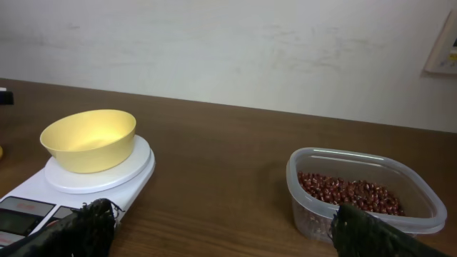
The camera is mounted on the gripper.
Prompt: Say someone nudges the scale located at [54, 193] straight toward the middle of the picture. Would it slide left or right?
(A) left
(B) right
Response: B

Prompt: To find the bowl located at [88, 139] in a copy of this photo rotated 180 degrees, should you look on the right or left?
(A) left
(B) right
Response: B

